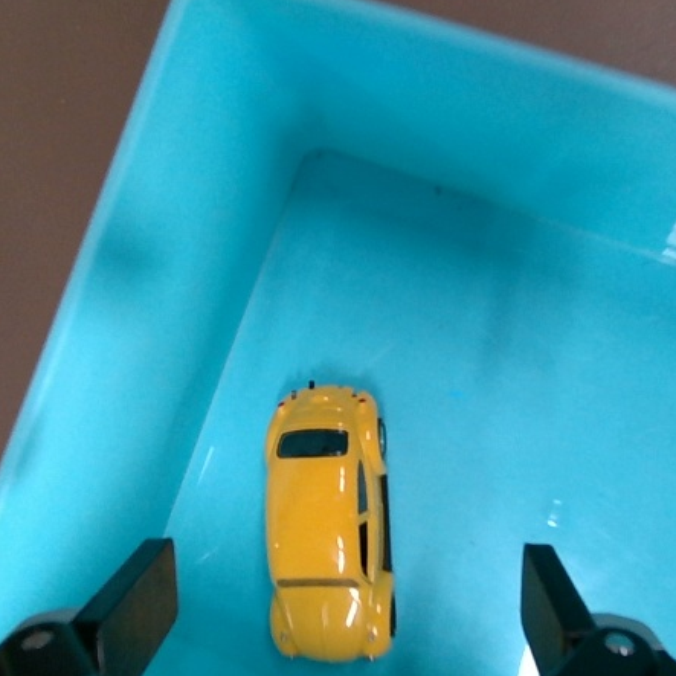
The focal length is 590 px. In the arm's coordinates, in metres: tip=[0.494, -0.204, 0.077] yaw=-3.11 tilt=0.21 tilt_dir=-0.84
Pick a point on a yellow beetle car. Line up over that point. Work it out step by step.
Yellow beetle car: pixel (330, 553)
Spot straight below the gripper: (385, 505)
Offset right in the picture ≈ -0.016 m
Offset up in the picture ≈ -0.013 m
Picture right, in the arm's axes = (cos(yaw), sin(yaw)) = (cos(-3.11), sin(-3.11)) = (-1.000, -0.032)
Picture up, in the arm's axes = (-sin(yaw), cos(yaw)) = (0.032, -1.000)
Move = offset right × picture right + offset up × picture up = -0.016 × (-1.000, -0.032) + (-0.013) × (0.032, -1.000) = (0.016, 0.014) m
Goal = tip + move = (0.494, -0.204) + (0.016, 0.014) = (0.510, -0.190) m
Distance to move = √(0.016² + 0.014²) = 0.021 m
Lined up before the move (within 0.02 m)? 0.021 ≥ 0.02, so no
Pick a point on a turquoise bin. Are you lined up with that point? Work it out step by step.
Turquoise bin: pixel (594, 281)
Spot straight below the gripper: (385, 505)
Offset right in the picture ≈ 0.084 m
Offset up in the picture ≈ 0.085 m
Picture right, in the arm's axes = (cos(yaw), sin(yaw)) = (cos(-3.11), sin(-3.11)) = (-1.000, -0.032)
Picture up, in the arm's axes = (-sin(yaw), cos(yaw)) = (0.032, -1.000)
Move = offset right × picture right + offset up × picture up = 0.084 × (-1.000, -0.032) + 0.085 × (0.032, -1.000) = (-0.081, -0.088) m
Goal = tip + move = (0.494, -0.204) + (-0.081, -0.088) = (0.413, -0.292) m
Distance to move = √((-0.081)² + (-0.088)²) = 0.120 m
Lined up (within 0.02 m)? 0.120 ≥ 0.02, so no
